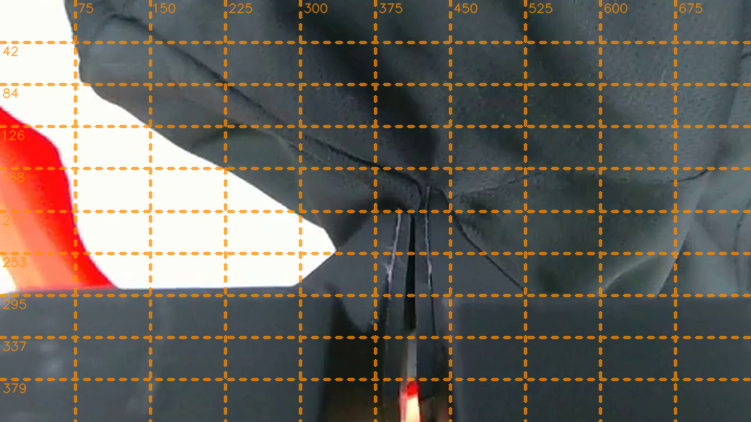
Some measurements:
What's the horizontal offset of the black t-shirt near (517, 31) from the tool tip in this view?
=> 2 cm to the right
